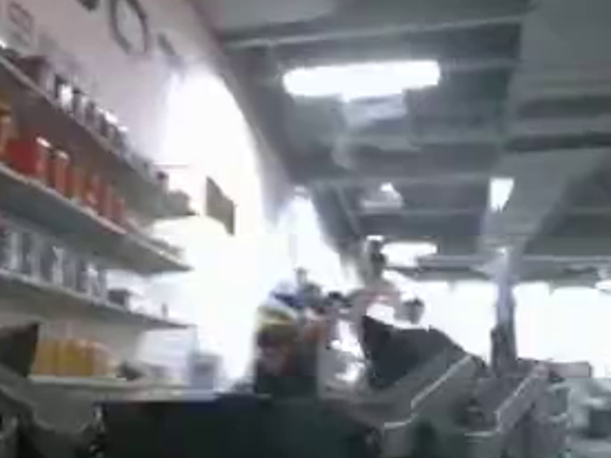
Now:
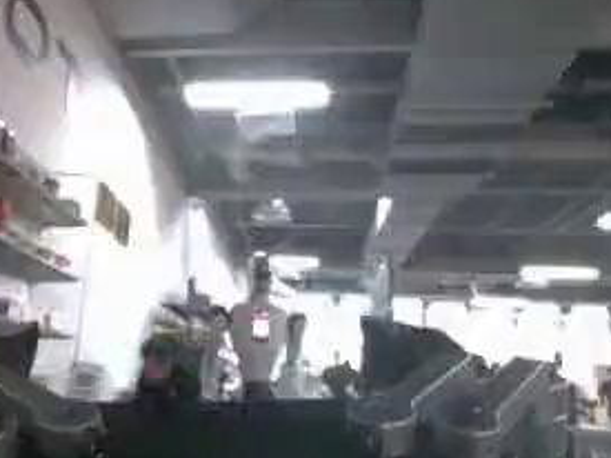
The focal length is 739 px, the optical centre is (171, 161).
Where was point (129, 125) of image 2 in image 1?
[232, 116]
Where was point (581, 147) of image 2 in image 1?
out of view
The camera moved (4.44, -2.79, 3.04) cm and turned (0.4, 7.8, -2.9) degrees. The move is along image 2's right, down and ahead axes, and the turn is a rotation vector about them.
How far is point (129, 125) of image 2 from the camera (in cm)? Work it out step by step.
Same point in image 1: (232, 116)
Lens distortion: small
Without the rotation = (232, 116) rotated by (-0.4, -7.8, 2.9) degrees = (133, 122)
Disparity in x = 133 - 129 = 4 px, too small to triangulate
Depth ≈ 638.9 cm
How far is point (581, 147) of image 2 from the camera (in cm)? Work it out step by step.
Same point in image 1: out of view, so can't triangulate
Depth ≈ 705.0 cm
